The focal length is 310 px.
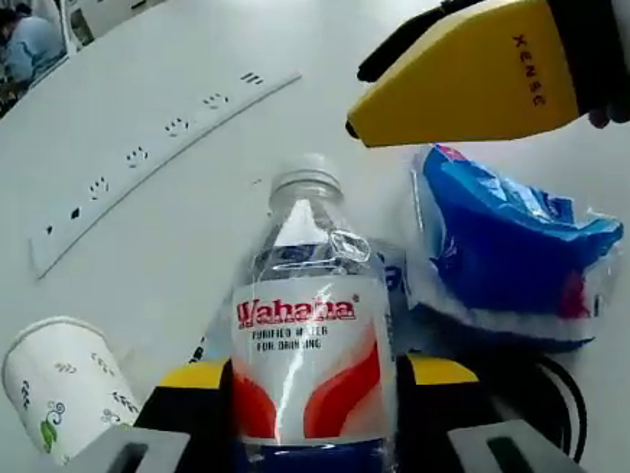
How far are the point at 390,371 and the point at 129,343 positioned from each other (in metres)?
0.144

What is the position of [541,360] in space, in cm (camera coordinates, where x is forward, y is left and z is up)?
(11.3, -11.3, -6.2)

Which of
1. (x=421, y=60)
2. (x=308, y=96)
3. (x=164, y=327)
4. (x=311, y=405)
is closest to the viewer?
(x=421, y=60)

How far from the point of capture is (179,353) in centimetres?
14.2

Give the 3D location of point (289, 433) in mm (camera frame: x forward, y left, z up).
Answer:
(71, 7, -54)

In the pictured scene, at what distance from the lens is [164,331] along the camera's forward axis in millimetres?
148

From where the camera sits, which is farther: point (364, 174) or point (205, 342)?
point (364, 174)

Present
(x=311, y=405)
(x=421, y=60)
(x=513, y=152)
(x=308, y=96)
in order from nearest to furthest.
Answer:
(x=421, y=60), (x=311, y=405), (x=513, y=152), (x=308, y=96)

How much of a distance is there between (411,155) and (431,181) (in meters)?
0.090

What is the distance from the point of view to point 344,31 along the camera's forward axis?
30.5cm

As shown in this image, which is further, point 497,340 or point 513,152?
point 513,152

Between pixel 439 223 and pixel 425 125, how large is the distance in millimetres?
72

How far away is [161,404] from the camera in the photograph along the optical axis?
0.236 feet

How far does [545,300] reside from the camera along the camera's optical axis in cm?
12.1

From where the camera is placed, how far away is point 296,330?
83mm

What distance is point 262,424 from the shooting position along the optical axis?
75 millimetres

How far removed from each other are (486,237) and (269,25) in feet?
1.228

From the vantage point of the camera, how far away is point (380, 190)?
18.5 centimetres

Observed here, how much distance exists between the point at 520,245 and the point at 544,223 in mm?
18

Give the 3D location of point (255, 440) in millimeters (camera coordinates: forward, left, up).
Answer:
(73, 17, -59)

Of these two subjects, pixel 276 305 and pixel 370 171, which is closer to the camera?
pixel 276 305

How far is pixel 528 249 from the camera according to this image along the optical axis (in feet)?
0.383

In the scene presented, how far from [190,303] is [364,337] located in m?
0.110
